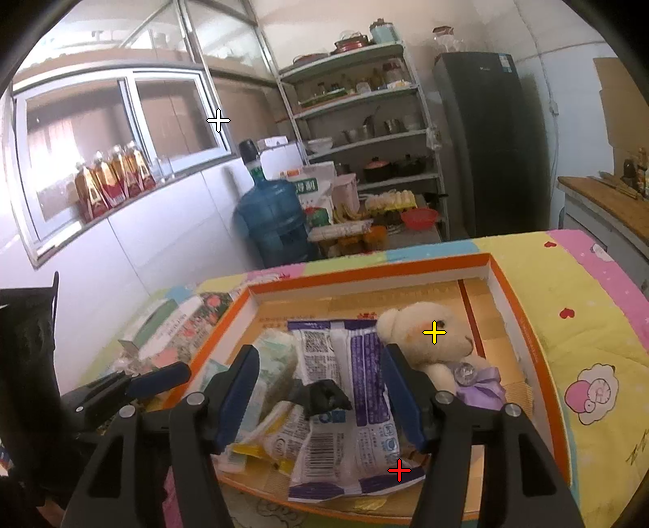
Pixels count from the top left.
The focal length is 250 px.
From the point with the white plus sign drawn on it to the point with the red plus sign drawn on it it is 142.3cm.
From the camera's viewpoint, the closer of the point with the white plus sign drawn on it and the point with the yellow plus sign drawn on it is the point with the yellow plus sign drawn on it.
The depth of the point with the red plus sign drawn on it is 9.9cm.
